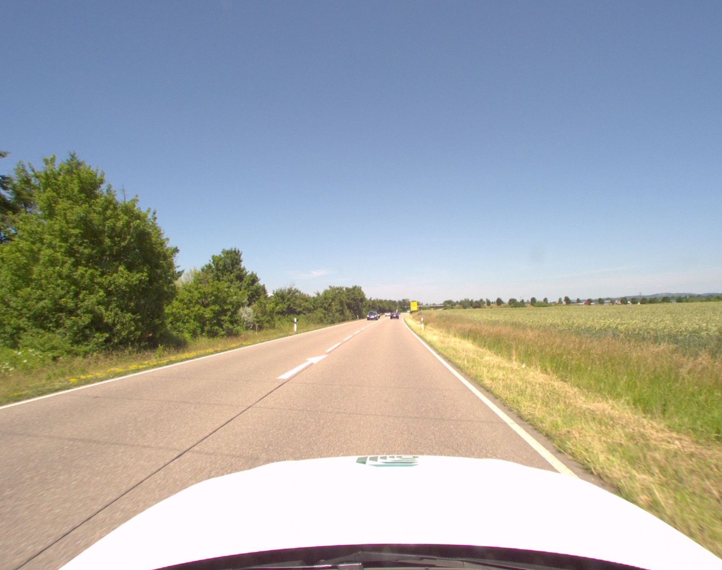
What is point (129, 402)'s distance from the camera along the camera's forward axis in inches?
266

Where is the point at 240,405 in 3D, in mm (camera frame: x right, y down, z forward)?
(-1957, 1954, 6321)

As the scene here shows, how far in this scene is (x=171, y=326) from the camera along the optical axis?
20608 mm

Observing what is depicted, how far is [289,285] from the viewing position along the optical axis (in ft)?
149

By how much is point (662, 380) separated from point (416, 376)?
15.8 ft

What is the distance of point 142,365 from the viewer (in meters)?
11.6

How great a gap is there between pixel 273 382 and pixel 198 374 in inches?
94.7

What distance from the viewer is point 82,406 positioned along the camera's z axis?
6.59 metres

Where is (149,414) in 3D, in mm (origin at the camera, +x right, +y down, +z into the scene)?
(-3192, 1952, 5931)

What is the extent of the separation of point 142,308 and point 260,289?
25789mm

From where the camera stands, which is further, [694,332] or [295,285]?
[295,285]

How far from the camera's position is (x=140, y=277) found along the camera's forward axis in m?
15.4

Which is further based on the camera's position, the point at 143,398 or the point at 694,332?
the point at 694,332

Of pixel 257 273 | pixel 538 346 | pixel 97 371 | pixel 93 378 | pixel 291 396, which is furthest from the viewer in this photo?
pixel 257 273

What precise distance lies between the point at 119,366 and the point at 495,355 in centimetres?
1232

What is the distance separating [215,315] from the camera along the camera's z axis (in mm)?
24674

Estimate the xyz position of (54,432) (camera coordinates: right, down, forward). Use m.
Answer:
(-3.95, 1.90, 5.11)

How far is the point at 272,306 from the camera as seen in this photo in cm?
3597

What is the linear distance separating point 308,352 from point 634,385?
10.7 metres

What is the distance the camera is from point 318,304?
53811 millimetres

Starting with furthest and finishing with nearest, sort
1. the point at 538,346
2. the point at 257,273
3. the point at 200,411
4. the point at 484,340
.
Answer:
the point at 257,273, the point at 484,340, the point at 538,346, the point at 200,411

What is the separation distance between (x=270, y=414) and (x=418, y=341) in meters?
14.1

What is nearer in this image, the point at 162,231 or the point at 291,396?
the point at 291,396
